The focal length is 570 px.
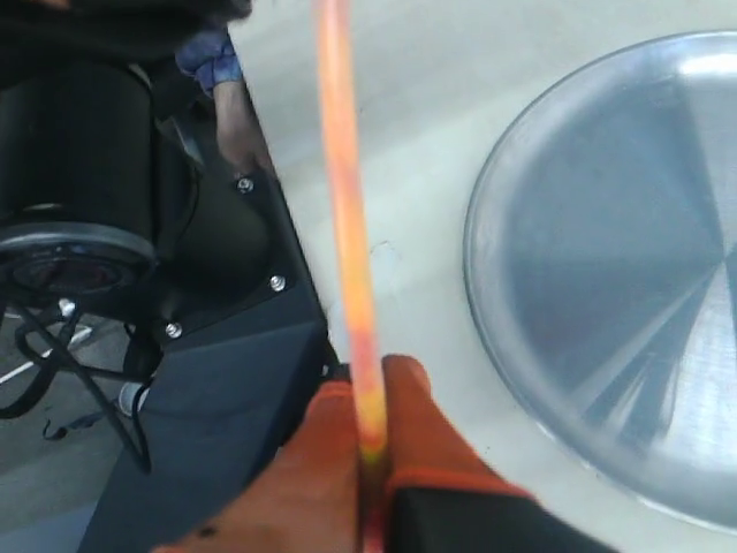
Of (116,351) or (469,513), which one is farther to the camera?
(116,351)

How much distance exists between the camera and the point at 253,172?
372 mm

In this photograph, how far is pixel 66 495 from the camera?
108.9 centimetres

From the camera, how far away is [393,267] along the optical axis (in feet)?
1.125

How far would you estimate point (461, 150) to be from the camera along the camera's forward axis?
14.12 inches

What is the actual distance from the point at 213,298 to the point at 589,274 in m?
0.209

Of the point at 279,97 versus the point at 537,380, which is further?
the point at 279,97

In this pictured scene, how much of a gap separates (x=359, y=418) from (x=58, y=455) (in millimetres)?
1244

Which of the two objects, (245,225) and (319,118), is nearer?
(245,225)

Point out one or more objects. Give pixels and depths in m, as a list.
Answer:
- bench [404,104]: 0.383 m

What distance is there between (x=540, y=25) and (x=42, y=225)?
1.046 feet

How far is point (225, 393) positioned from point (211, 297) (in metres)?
0.063

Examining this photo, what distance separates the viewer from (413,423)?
0.090 m

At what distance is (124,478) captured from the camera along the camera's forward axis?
1.235 ft

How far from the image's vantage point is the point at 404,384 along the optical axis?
0.103 meters

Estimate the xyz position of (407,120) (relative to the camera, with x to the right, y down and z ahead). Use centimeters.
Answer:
(2.7, -8.8, 37.8)

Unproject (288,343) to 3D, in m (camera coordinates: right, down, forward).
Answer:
(-0.046, 0.053, 0.332)

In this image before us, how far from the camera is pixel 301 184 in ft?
1.252
